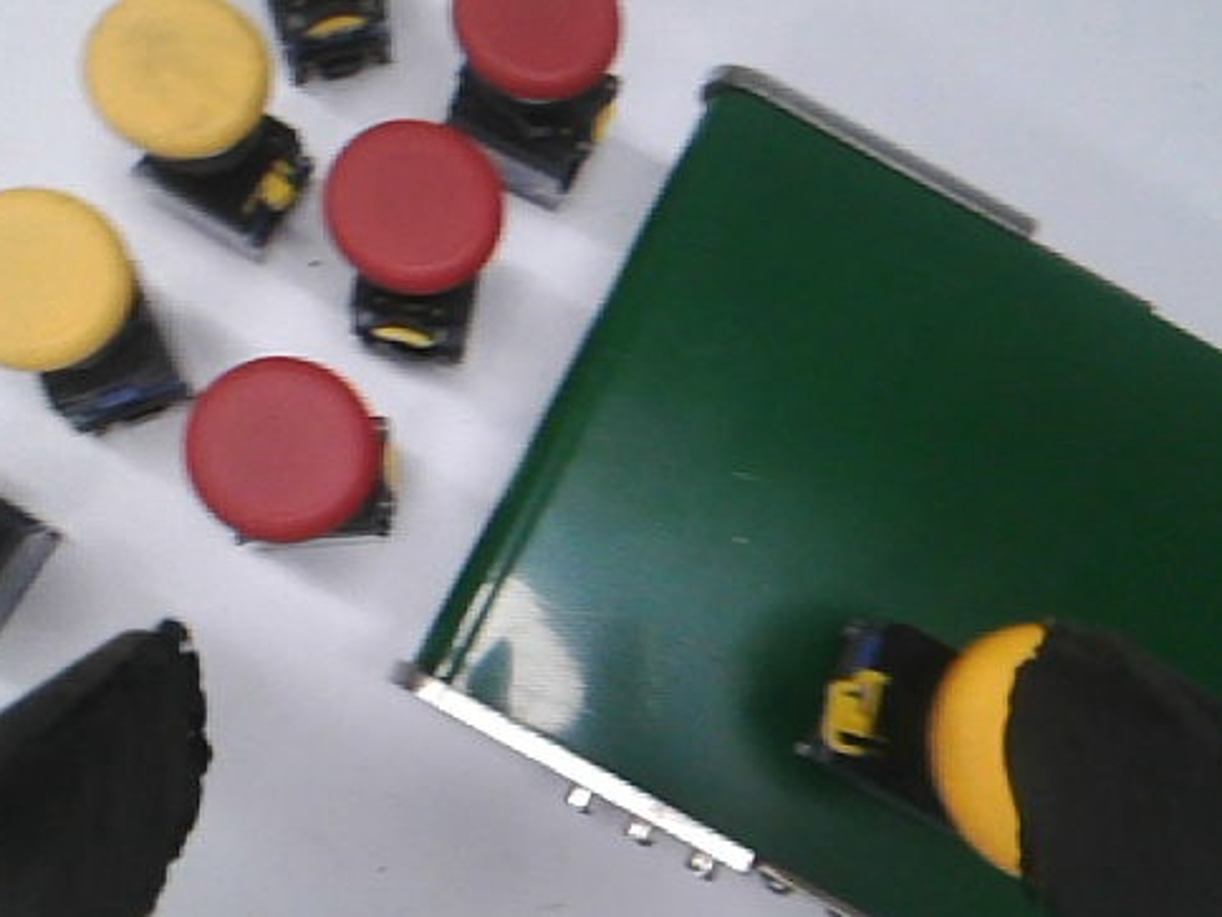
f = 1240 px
In the camera image, the outer yellow button at [31, 266] is absent from which side of the red button at [412, 190]: left or right?
Answer:
right
An arm moving in from the image's right side grabs the first object it reaches horizontally. Which is it, the red button at [412, 190] or the outer yellow button at [31, 266]?
Answer:
the red button
